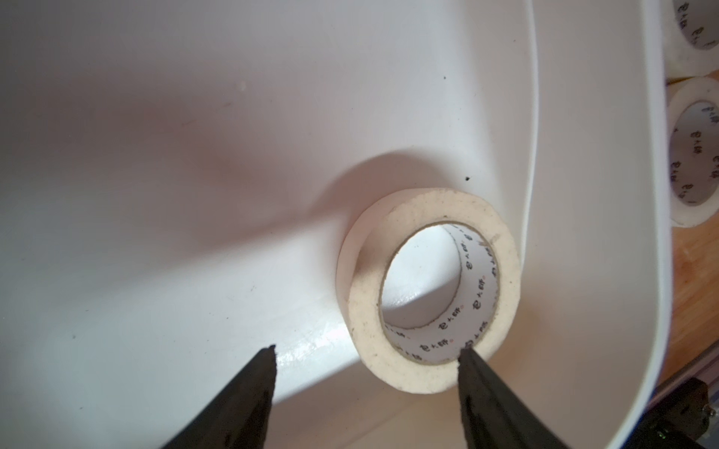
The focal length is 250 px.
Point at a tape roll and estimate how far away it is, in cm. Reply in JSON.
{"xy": [410, 357], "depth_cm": 14.3}
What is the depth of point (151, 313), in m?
0.136
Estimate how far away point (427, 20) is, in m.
0.157
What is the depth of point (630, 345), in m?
0.134
